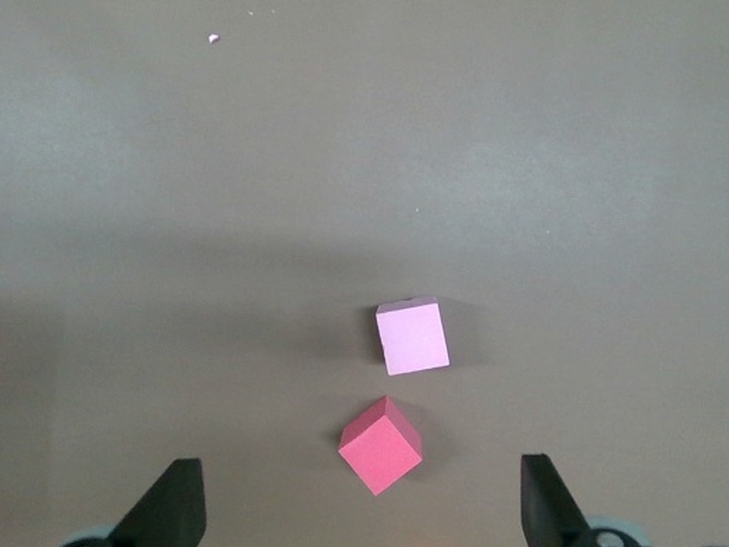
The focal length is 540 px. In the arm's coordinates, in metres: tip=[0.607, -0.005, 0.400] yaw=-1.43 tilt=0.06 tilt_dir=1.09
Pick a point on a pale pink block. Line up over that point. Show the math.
Pale pink block: pixel (411, 326)
Spot straight below the gripper: (403, 291)
Error right in the image: about 0.009 m
Error up in the image: about -0.025 m
Image right, in the arm's axes = (cos(yaw), sin(yaw)) = (cos(-1.43), sin(-1.43)) = (0.140, -0.990)
Image up, in the arm's axes = (-sin(yaw), cos(yaw)) = (0.990, 0.140)
Move = error right * image right + error up * image up = 0.009 * (0.140, -0.990) + (-0.025) * (0.990, 0.140) = (-0.023, -0.012) m
New position = tip + move = (0.607, -0.005) + (-0.023, -0.012) = (0.584, -0.017) m
Length of the move = sqrt((-0.023)^2 + (-0.012)^2) = 0.026 m
Lined up before moving (within 0.02 m)? 0.026 >= 0.02, so no
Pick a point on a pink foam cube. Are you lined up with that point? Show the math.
Pink foam cube: pixel (379, 444)
Spot straight below the gripper: (403, 291)
Error right in the image: about -0.024 m
Error up in the image: about -0.141 m
Image right, in the arm's axes = (cos(yaw), sin(yaw)) = (cos(-1.43), sin(-1.43)) = (0.140, -0.990)
Image up, in the arm's axes = (-sin(yaw), cos(yaw)) = (0.990, 0.140)
Move = error right * image right + error up * image up = -0.024 * (0.140, -0.990) + (-0.141) * (0.990, 0.140) = (-0.143, 0.004) m
New position = tip + move = (0.607, -0.005) + (-0.143, 0.004) = (0.464, -0.001) m
Length of the move = sqrt((-0.143)^2 + 0.004^2) = 0.143 m
Lined up (within 0.02 m)? 0.143 >= 0.02, so no
